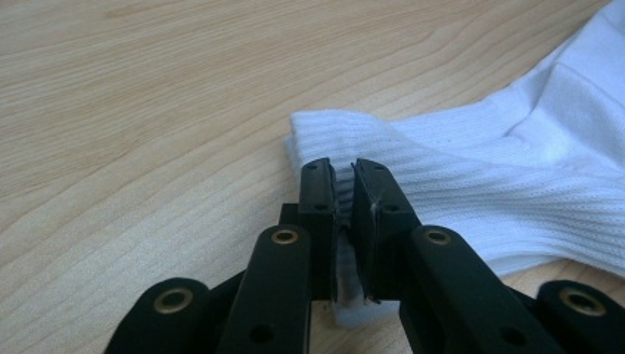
[INFO] distance from camera to the spot at pixel column 559, row 55 (millimeters): 159
[INFO] more remote of the spot at pixel column 264, row 208 and the spot at pixel column 152, row 30: spot at pixel column 152, row 30
[INFO] Distance (the spot at pixel column 199, row 106, the spot at pixel column 59, row 241) (millimeters): 74
[INFO] camera-to-ribbed leg at column 473, row 193 distance (millimeters): 107
